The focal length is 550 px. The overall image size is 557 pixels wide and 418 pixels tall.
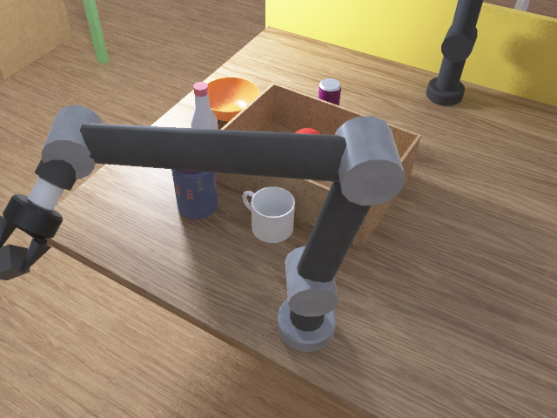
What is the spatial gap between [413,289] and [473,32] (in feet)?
2.254

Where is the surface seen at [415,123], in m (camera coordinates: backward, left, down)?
(-1.434, -0.352, -0.221)

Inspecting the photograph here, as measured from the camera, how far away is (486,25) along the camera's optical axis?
1446 millimetres

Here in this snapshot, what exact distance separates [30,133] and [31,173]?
29.2 cm

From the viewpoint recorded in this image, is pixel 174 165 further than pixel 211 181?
No

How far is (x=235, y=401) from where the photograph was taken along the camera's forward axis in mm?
1646

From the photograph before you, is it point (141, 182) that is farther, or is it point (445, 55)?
point (445, 55)

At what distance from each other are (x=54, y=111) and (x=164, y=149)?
6.976 feet

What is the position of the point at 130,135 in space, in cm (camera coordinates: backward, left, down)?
(-78.4, 21.4, -10.7)

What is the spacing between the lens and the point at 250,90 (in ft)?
4.779

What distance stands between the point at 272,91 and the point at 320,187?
1.203ft

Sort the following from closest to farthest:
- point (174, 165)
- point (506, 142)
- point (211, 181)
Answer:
point (174, 165) < point (211, 181) < point (506, 142)

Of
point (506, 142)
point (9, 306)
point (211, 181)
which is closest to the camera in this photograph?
point (211, 181)

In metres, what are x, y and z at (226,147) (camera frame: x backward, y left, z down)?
(-0.740, 0.070, -0.083)

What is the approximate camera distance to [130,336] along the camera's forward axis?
5.863ft

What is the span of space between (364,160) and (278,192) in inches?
19.81

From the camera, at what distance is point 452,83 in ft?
4.777

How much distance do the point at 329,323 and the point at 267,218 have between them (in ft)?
0.803

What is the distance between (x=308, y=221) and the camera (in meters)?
1.179

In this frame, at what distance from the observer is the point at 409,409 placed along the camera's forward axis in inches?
35.63

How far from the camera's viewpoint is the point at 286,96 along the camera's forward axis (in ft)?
4.388

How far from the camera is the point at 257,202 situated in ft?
3.788
